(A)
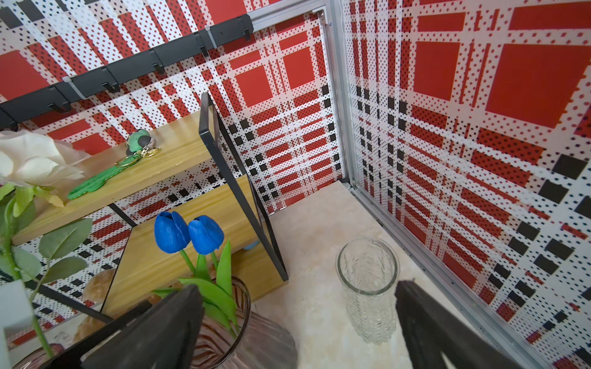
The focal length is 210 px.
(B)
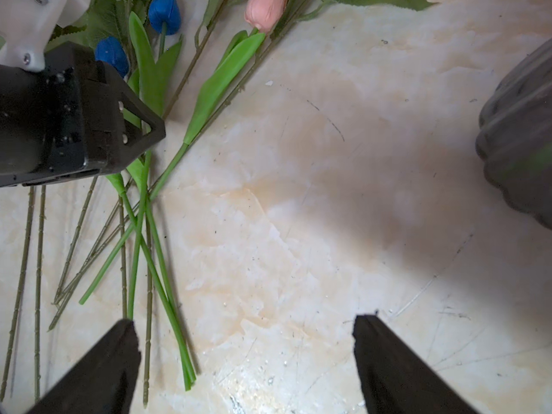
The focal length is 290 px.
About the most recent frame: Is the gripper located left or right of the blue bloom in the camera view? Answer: Right.
